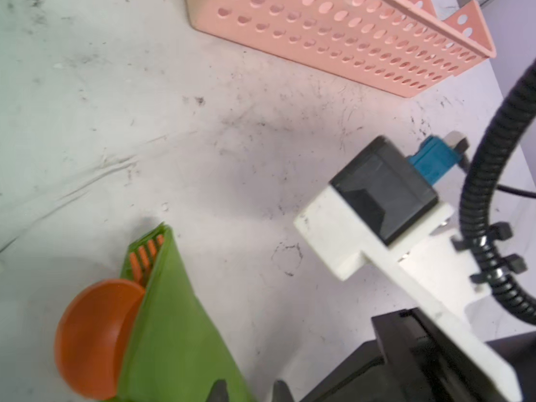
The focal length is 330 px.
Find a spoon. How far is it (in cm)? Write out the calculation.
Location: (93, 340)
Endpoints: (58, 325), (127, 345)
Size in the image = sqrt((127 - 58)^2 + (345 - 325)^2) = 72 px
Physical size ≈ 2.8 cm
Depth = focal length * physical size / size in the image = 330 * 2.8 / 72 = 12.8 cm
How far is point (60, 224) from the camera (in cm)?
14.4
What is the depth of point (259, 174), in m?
0.215
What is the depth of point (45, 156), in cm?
14.9
